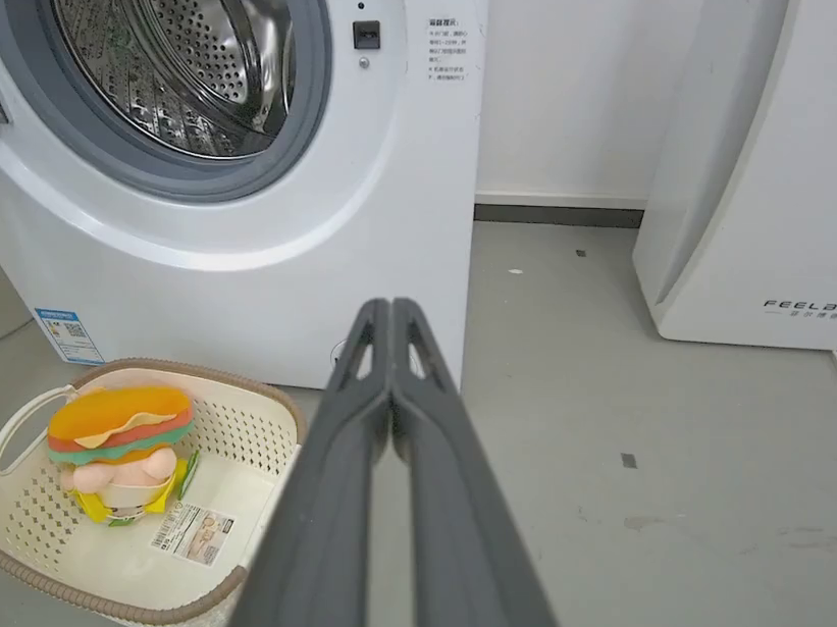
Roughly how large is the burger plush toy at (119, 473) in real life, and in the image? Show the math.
Real size ≈ 14.9 cm
Edges: (119, 388), (119, 520)
Size in the image = 520 - 388 = 132 px
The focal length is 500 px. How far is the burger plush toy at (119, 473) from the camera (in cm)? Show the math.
Depth = focal length * real size / size in the image = 500 * 14.9 / 132 = 56.4 cm
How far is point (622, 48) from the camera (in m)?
0.81
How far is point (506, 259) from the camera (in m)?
0.96
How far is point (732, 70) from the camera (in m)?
0.55
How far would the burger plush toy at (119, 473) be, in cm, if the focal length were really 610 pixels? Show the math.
Depth = focal length * real size / size in the image = 610 * 14.9 / 132 = 68.9 cm
